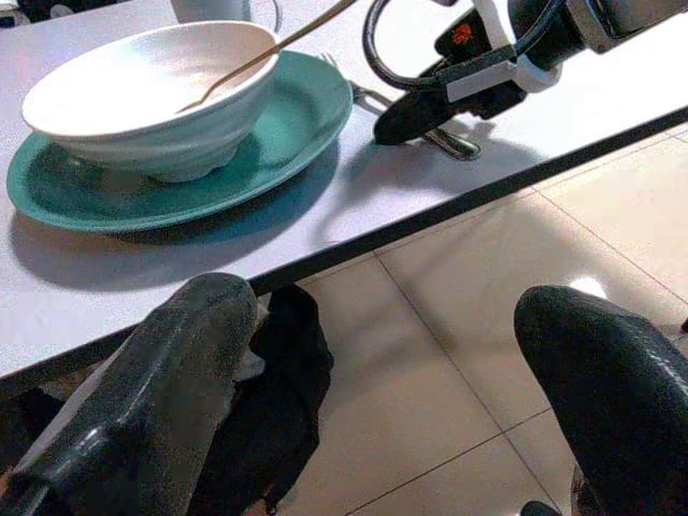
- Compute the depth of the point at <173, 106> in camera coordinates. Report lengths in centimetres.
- 30.5 cm.
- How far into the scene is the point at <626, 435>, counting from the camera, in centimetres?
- 6.6 cm.
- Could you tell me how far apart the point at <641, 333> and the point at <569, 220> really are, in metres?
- 1.230 m.
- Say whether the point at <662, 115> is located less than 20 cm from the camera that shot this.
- No.
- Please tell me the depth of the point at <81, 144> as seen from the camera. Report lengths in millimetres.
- 206 mm.
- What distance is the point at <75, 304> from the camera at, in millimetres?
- 212 mm.
